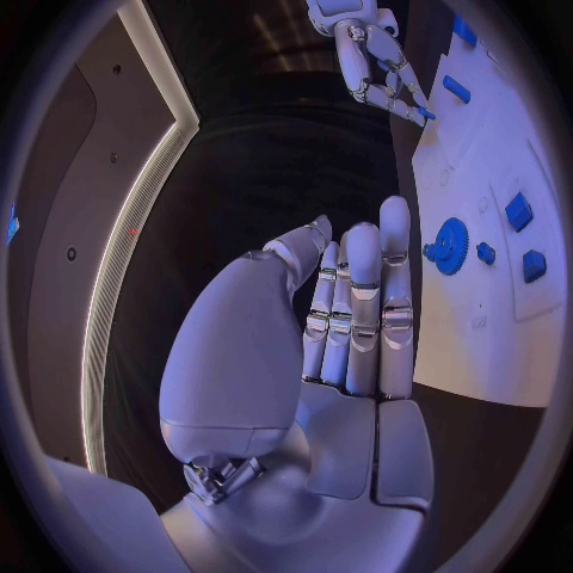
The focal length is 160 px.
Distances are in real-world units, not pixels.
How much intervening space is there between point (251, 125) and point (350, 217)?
0.93m

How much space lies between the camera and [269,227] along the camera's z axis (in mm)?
737

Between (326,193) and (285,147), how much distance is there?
38.3cm

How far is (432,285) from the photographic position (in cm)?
18.9

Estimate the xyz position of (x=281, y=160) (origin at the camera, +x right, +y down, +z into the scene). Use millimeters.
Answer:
(-42, -575, 816)

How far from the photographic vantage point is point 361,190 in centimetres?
69.8

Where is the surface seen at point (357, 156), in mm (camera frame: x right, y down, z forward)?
(385, -576, 740)

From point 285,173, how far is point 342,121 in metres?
0.53

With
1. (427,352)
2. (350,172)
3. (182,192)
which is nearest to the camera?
(427,352)

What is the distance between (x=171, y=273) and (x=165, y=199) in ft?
1.89

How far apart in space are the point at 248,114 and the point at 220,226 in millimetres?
879

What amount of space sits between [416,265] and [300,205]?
585 millimetres

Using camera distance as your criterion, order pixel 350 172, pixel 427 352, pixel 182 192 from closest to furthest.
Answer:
pixel 427 352, pixel 350 172, pixel 182 192

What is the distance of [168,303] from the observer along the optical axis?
2.514ft

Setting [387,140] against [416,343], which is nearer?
[416,343]

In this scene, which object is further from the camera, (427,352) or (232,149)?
(232,149)

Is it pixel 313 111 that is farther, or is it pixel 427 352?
pixel 313 111

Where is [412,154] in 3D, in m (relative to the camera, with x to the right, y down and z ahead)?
(0.312, -0.265, 0.281)

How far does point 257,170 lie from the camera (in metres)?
0.83

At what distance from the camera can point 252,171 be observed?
2.740 ft

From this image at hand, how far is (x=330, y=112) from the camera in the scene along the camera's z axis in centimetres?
84.2

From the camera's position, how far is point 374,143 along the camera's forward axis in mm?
741

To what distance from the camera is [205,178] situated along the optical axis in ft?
2.98
